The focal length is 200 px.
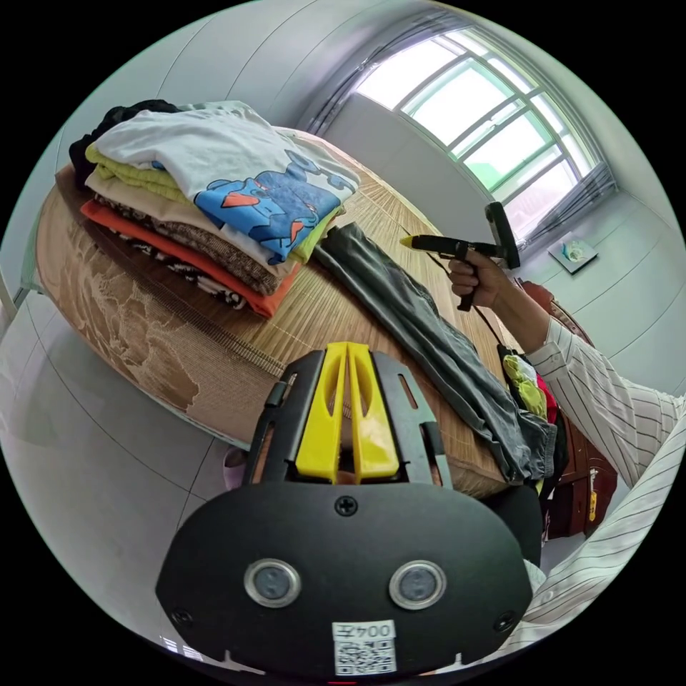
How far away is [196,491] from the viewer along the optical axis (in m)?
0.486

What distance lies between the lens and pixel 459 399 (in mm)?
368

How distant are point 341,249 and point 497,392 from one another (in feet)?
2.058

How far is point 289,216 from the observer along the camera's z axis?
152 millimetres

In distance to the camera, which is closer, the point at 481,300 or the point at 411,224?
the point at 481,300

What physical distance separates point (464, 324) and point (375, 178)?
130.1cm

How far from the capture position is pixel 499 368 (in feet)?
2.547

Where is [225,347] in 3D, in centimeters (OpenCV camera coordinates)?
(-11.8, -0.2, 18.0)

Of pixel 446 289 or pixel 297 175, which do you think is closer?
pixel 297 175

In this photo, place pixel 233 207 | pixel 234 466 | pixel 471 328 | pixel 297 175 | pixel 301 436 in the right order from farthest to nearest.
pixel 471 328 > pixel 234 466 > pixel 297 175 > pixel 233 207 > pixel 301 436

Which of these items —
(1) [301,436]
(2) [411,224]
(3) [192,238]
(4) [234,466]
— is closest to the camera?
(1) [301,436]

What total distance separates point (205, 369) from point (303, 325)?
0.126 meters

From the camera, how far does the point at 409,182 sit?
1799 mm

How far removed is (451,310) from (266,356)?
0.659m

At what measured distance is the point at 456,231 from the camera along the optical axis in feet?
6.677

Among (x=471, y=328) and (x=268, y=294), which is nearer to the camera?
(x=268, y=294)

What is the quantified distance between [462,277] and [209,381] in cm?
39.4

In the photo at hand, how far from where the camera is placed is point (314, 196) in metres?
0.191

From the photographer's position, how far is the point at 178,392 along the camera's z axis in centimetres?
20.2

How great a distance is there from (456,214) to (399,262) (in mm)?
2250

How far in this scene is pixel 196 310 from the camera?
17.6cm

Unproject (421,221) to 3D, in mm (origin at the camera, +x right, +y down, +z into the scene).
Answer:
(562, -934, 1250)

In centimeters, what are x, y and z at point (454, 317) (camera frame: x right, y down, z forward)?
(37.8, -11.0, 63.4)
